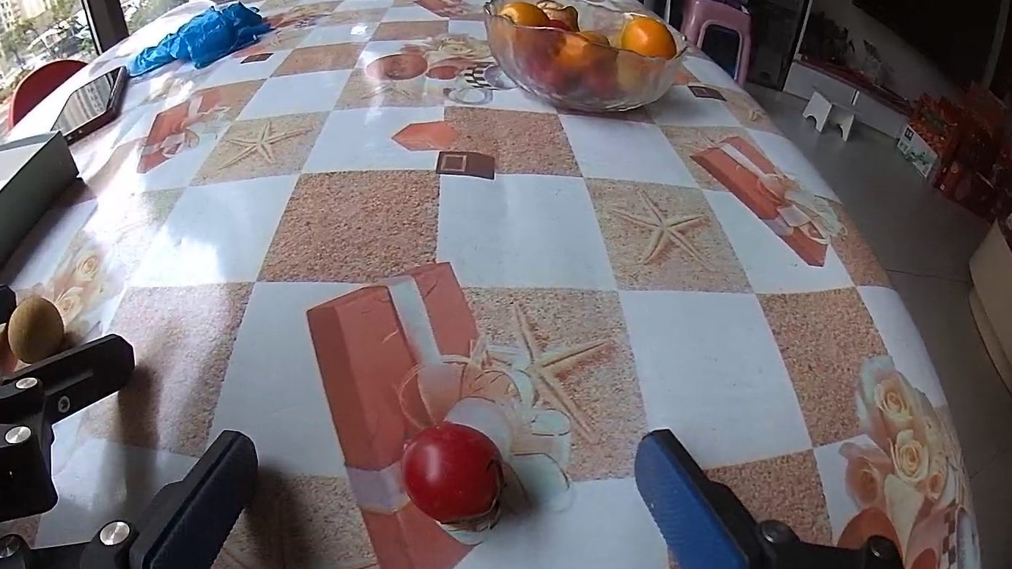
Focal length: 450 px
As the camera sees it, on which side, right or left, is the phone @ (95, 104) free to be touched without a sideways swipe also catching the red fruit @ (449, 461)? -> left
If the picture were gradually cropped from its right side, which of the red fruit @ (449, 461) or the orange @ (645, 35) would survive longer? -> the red fruit
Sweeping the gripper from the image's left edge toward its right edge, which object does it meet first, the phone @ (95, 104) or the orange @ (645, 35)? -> the phone
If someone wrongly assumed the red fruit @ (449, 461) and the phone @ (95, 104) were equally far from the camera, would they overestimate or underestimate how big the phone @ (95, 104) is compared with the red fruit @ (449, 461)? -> underestimate
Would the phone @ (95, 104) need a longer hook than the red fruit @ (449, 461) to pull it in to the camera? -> yes
